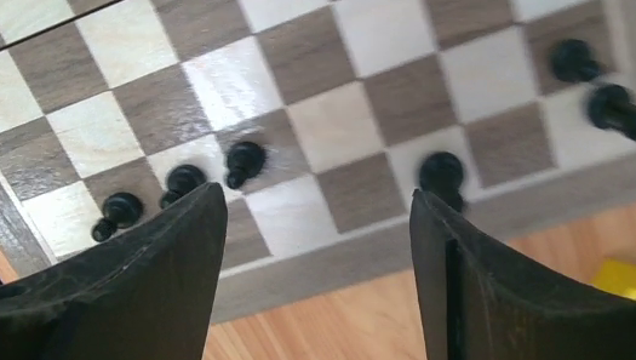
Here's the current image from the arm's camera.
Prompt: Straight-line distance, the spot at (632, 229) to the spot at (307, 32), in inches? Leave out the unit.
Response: 6.9

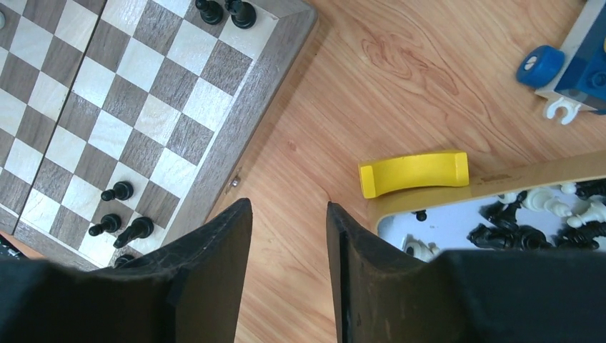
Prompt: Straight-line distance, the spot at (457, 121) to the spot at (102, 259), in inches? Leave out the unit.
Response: 12.4

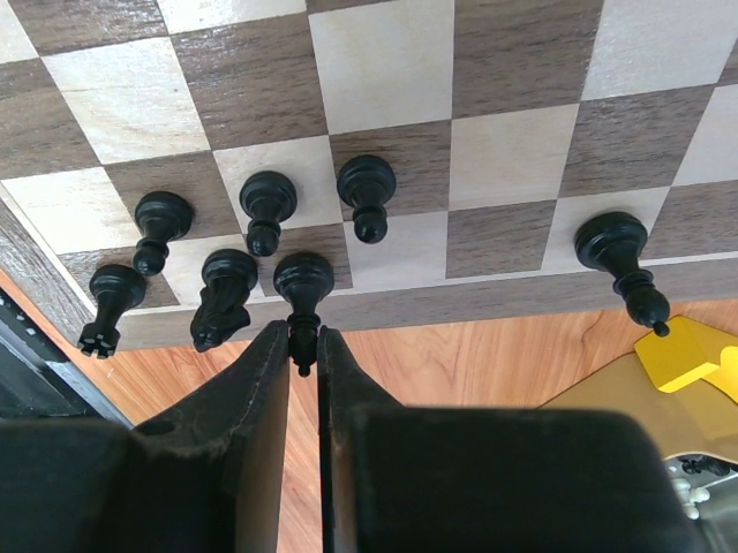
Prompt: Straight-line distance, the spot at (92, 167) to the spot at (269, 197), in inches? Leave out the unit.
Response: 1.9

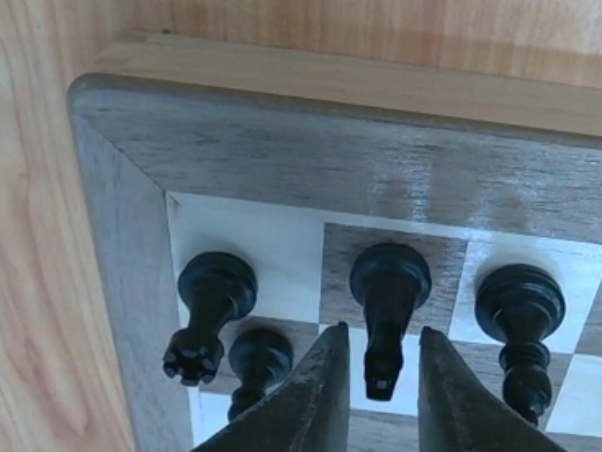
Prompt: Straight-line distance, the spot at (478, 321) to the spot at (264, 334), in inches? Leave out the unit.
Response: 2.0

